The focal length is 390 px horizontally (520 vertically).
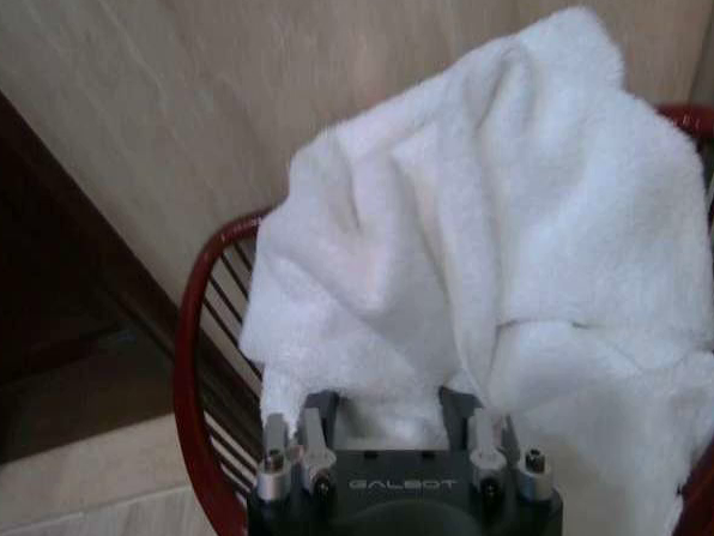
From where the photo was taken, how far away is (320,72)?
26.1cm

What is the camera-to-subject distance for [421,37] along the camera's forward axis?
245mm

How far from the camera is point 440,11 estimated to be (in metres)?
0.236

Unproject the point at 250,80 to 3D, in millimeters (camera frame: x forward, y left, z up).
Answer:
(269, 73, 97)

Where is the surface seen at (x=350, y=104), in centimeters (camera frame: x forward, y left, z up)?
(27.4, 0.4, 8.6)

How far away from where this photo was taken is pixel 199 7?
0.795 feet

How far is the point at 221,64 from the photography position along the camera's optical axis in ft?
0.862

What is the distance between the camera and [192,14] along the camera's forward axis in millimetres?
245

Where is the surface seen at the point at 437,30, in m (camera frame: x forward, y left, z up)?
(0.242, -0.051, 0.112)

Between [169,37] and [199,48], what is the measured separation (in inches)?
0.74

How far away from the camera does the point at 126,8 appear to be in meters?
0.246

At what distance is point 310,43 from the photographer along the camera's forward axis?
25.1 centimetres

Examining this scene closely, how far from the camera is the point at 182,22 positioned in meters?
0.248

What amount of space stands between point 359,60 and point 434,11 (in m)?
0.052
